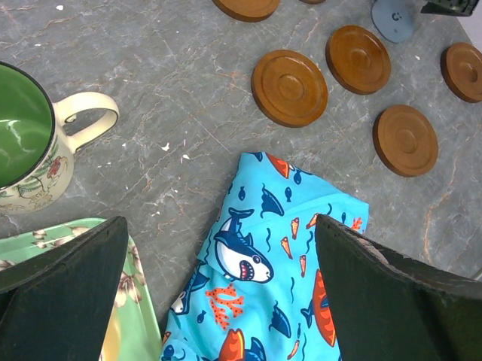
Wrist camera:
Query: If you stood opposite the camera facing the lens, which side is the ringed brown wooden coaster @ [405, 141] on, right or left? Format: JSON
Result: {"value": "left"}
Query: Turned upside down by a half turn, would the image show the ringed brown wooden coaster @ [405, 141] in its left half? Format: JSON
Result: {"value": "yes"}
